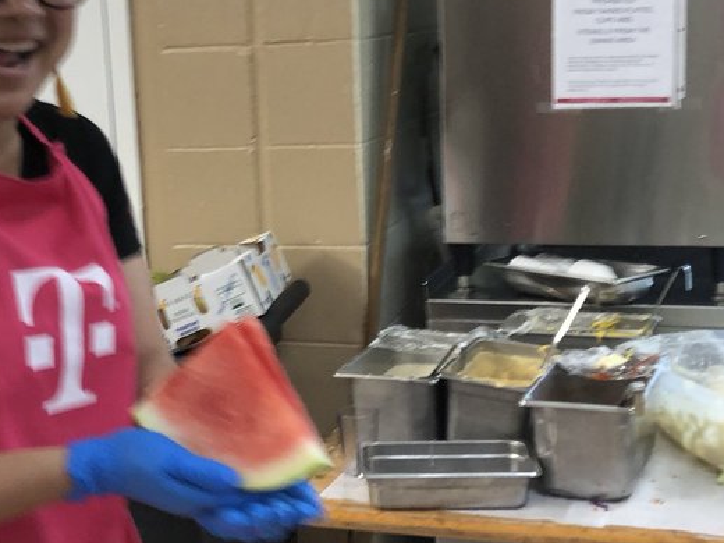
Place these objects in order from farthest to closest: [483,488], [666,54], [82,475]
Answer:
1. [666,54]
2. [483,488]
3. [82,475]

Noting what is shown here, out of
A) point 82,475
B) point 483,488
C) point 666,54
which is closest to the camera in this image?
point 82,475

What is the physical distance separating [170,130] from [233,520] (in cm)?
169

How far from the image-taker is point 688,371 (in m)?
2.32

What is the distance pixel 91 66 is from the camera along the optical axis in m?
2.78

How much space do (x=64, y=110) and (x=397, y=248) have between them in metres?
1.51

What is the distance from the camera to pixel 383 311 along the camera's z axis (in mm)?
2825

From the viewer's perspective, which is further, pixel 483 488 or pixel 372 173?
pixel 372 173

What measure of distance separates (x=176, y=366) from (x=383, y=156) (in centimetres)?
143

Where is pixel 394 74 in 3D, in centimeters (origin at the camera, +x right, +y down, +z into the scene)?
(7, -42, 280)

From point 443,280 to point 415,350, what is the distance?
1.56ft

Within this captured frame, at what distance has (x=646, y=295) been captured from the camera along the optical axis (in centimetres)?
274

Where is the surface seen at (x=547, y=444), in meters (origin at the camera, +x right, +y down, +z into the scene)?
(0.28, 0.26, 2.04)

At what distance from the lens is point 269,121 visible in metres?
2.70

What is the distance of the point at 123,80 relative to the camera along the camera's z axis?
277 centimetres

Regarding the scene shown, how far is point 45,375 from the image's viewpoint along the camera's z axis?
1.23m

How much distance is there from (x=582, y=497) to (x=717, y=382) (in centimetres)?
35

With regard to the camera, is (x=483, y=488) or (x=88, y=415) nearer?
(x=88, y=415)

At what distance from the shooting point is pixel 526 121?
274 centimetres

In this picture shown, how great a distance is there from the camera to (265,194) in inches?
108

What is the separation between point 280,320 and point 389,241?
0.41 metres

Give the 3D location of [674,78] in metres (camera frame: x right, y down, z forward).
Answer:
(0.60, -0.38, 2.65)

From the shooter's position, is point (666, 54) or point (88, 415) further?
point (666, 54)
